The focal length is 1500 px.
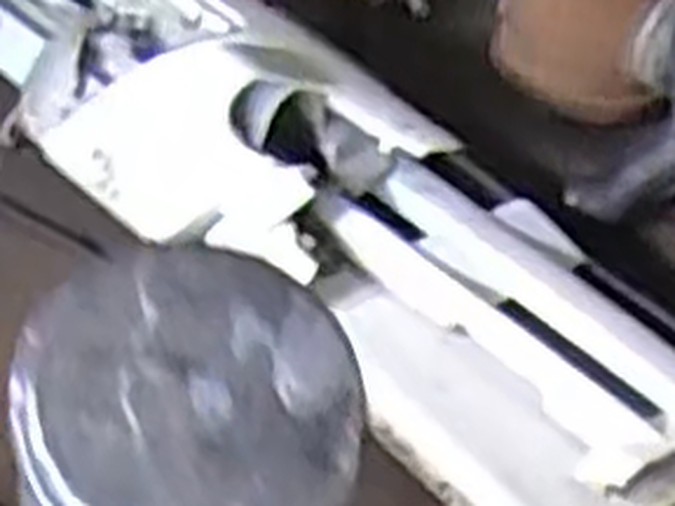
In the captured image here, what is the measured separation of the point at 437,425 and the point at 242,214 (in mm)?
335

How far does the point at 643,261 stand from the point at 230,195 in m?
0.496

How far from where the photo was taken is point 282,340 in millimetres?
340

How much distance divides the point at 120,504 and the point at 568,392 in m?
1.284

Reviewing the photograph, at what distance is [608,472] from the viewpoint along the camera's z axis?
1.483 meters

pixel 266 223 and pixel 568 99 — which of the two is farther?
pixel 568 99

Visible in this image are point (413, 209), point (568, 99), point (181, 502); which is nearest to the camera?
point (181, 502)

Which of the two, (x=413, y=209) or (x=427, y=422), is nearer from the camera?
(x=427, y=422)

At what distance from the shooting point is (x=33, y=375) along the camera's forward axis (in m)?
0.328

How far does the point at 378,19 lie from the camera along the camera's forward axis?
2.053m

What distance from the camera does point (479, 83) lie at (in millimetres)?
2081

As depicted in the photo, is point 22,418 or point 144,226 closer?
point 22,418

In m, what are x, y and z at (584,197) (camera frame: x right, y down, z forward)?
(0.301, -0.067, 1.845)

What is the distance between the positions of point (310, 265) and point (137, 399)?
1.315 metres

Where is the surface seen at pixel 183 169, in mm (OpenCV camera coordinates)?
(-174, -94, 1697)

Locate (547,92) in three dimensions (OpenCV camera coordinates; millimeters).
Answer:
(293, -224, 2107)

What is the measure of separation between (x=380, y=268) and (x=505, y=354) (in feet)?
0.569

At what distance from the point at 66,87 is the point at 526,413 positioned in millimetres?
718

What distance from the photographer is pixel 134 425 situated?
1.065ft

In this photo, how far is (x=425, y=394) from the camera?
1592 mm

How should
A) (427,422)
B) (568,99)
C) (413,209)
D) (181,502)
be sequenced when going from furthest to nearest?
(568,99), (413,209), (427,422), (181,502)

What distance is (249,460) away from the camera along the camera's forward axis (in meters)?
0.328

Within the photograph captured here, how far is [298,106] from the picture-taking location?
181.2 cm
